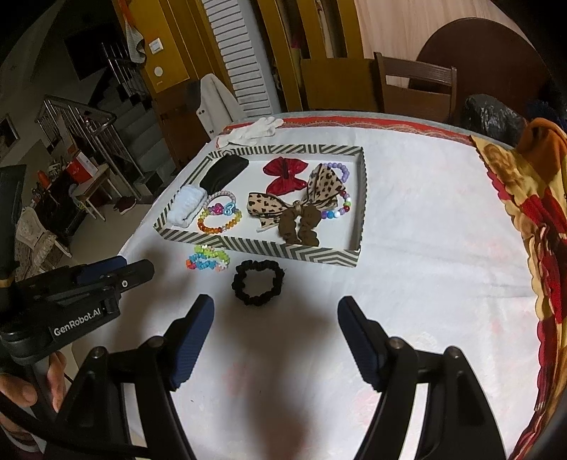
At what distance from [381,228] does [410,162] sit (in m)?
0.195

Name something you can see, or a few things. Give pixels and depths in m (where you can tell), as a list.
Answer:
- black scrunchie (258, 282): 0.269 m
- colourful flower bracelet (207, 260)
- patterned orange cloth (539, 219)
- striped tray (262, 249): 0.277 m

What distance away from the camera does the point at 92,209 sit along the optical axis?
210.7 cm

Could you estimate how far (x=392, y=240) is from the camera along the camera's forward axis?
0.858 feet

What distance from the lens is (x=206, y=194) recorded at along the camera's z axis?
0.387 metres

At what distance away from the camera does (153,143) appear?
2.206 meters

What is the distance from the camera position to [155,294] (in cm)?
29.4

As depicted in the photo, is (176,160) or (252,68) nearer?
(252,68)

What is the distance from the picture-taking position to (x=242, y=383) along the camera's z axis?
19.8 centimetres

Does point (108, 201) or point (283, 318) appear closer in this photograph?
point (283, 318)

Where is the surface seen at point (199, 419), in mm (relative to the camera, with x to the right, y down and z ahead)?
(-85, 204, 176)

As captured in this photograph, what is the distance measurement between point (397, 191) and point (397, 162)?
0.299ft

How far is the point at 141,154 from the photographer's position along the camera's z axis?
81.59 inches

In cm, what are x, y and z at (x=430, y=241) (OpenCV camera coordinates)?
(21.6, 0.0, 24.4)

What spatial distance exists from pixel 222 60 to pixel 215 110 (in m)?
0.320

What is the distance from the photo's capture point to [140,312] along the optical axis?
0.917ft

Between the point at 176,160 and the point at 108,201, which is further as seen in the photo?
the point at 108,201

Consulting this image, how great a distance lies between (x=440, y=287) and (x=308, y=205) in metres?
0.210
